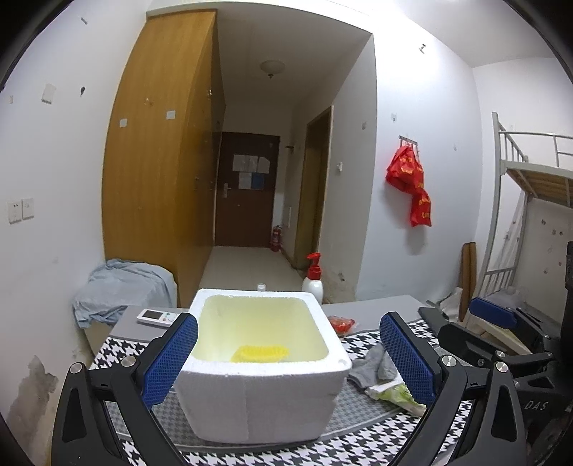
- How far from the white foam box located at <258, 405> is point <260, 276>? Answer in millimetres.
- ~2579 mm
- Quick check: how far is point <159, 96> from point <373, 106>? Answer in millimetres.
- ~1479 mm
- From where this photo was taken, how far away is point <311, 390>? Answer in millimetres.
- ~184 mm
- How far away does the white foam box located at <258, 405> sit from the point where this was shot? Answer in millimetres.
- ~180 mm
